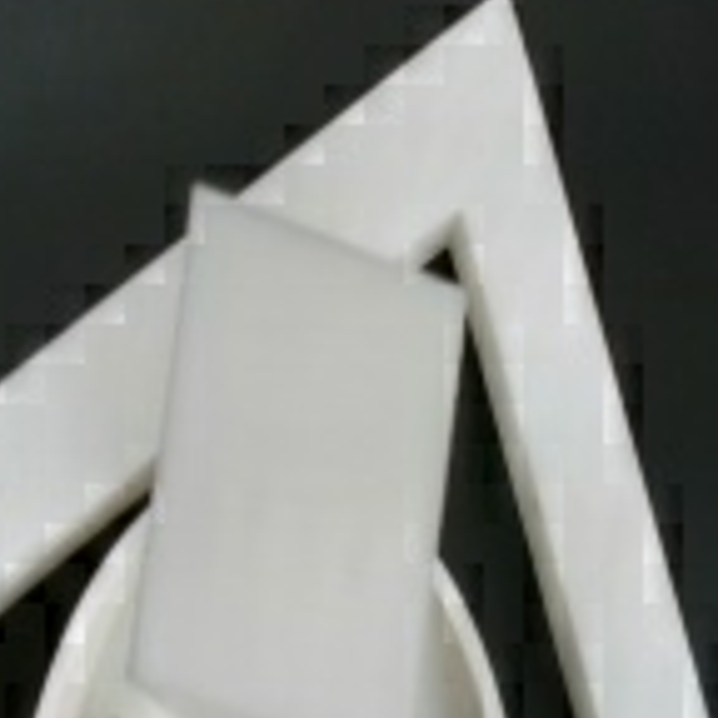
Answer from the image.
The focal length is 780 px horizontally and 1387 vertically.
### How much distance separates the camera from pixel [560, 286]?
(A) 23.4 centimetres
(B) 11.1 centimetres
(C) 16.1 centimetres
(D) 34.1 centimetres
(C)

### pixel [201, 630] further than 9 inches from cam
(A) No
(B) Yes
(A)

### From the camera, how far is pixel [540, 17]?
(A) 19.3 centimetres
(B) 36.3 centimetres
(A)

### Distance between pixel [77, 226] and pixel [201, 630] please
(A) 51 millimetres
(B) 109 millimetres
(B)

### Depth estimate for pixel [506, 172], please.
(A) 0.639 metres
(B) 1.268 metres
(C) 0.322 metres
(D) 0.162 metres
(D)

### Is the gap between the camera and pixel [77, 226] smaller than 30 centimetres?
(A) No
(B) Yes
(B)

